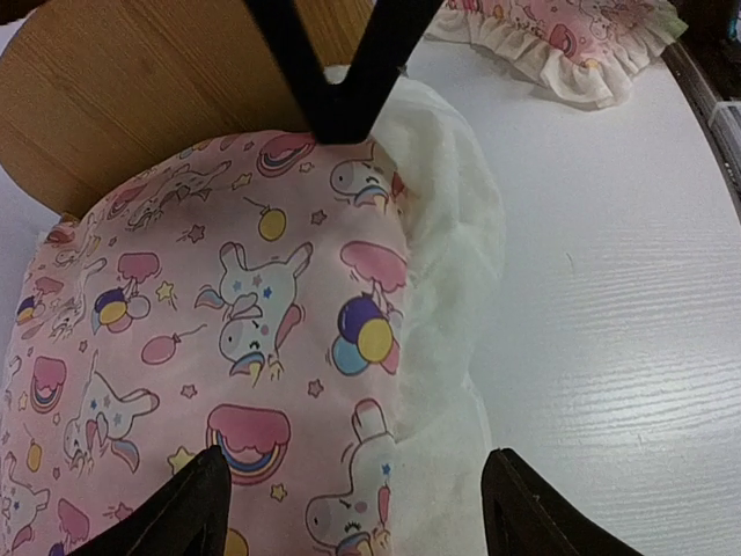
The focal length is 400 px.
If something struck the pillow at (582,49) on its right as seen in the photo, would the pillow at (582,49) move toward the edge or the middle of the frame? the middle
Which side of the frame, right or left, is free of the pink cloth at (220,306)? right
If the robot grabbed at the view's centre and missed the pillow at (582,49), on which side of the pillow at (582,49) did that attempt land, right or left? left
